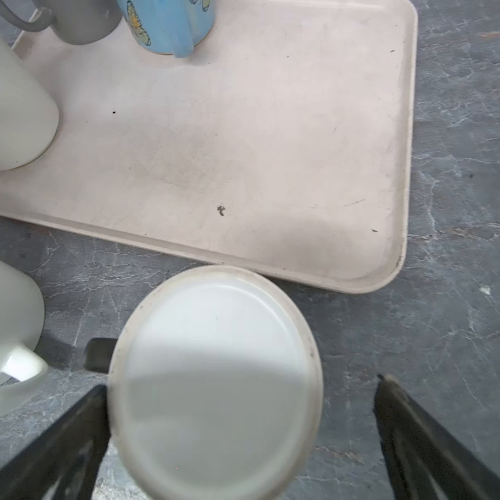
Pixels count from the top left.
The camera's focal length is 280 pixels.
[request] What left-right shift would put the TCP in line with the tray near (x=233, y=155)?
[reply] left 0.5 cm
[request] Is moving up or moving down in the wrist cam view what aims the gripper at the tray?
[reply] up
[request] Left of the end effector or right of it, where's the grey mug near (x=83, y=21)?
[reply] left
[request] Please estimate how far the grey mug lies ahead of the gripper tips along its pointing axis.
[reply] 27.5 cm
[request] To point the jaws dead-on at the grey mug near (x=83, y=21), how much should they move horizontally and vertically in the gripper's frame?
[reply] left 15.2 cm, up 14.2 cm
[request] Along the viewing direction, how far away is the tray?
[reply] 23.0 cm
